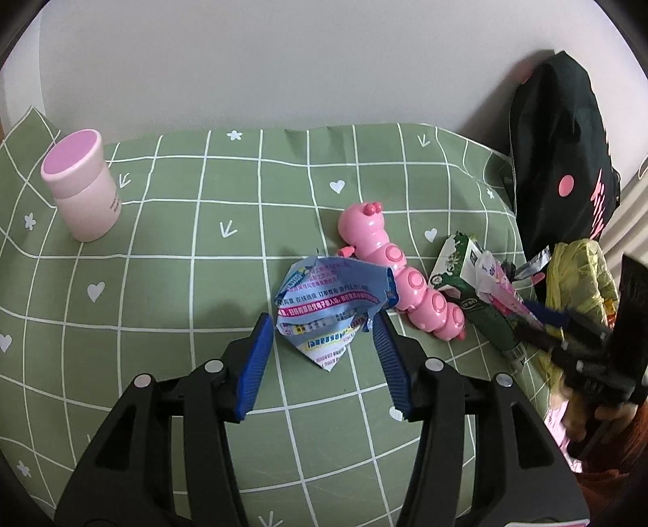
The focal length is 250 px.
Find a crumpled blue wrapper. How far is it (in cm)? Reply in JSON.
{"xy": [330, 302], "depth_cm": 15.1}
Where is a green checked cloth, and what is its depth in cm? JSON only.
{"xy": [182, 251], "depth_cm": 15.0}
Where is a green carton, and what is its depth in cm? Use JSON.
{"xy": [462, 264], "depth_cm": 19.4}
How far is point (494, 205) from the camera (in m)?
0.234
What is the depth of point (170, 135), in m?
0.183
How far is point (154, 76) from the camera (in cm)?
13.3
